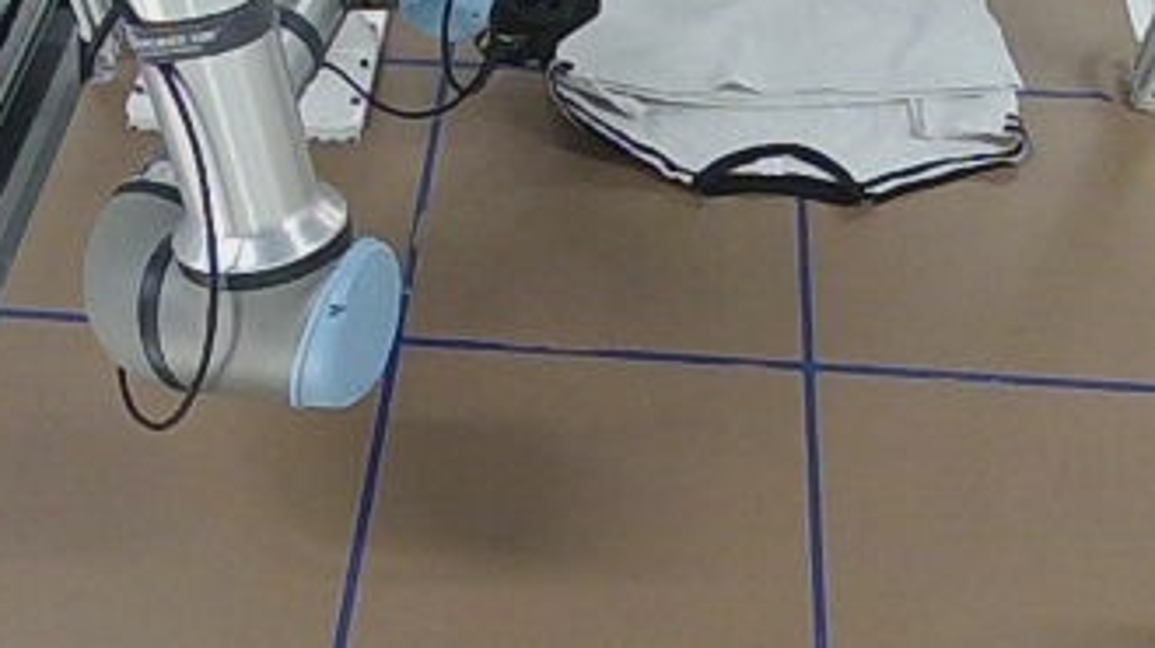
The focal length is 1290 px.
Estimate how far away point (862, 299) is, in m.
1.287
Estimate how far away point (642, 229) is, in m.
1.335
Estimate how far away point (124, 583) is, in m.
1.106
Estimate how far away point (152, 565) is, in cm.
111.7
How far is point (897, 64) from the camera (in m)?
1.477
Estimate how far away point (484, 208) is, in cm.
135.4
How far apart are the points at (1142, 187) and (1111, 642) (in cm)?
54.7
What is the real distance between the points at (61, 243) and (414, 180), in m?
0.366
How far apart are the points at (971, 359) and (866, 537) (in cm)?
23.3
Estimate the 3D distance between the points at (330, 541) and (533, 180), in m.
0.465
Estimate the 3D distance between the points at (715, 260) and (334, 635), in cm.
53.5
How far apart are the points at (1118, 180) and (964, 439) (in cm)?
40.1
